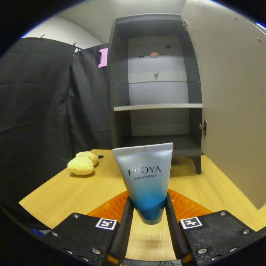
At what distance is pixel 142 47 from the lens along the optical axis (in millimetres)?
602

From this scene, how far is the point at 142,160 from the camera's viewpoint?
0.094m

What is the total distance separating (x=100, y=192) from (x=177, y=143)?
1.312 feet

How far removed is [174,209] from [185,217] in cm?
1.6

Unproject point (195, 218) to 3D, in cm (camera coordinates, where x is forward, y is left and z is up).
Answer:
(5.3, -4.0, -6.7)

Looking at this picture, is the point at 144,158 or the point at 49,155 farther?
the point at 49,155

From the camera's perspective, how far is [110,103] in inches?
16.70

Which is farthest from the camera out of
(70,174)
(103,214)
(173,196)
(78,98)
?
(78,98)

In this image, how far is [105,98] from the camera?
3.240 feet

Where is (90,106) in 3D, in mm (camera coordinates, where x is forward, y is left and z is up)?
(982, 373, 260)

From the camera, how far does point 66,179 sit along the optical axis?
475 millimetres

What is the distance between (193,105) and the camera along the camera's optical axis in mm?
397

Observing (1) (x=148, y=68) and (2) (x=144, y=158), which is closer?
(2) (x=144, y=158)

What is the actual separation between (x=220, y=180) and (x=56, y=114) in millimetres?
1187

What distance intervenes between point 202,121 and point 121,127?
0.346m

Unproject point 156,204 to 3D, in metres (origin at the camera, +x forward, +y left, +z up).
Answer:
(0.099, -0.021, -0.081)

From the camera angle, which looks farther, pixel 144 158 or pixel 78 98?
pixel 78 98

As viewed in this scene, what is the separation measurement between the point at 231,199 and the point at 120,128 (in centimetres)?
50.4

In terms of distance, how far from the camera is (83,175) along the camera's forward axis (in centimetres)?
52.0

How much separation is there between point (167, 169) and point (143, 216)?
0.245 ft

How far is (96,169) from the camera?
0.578 meters

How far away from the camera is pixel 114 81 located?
1.450ft

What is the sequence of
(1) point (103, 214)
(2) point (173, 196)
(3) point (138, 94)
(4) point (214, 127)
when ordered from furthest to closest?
1. (3) point (138, 94)
2. (4) point (214, 127)
3. (2) point (173, 196)
4. (1) point (103, 214)
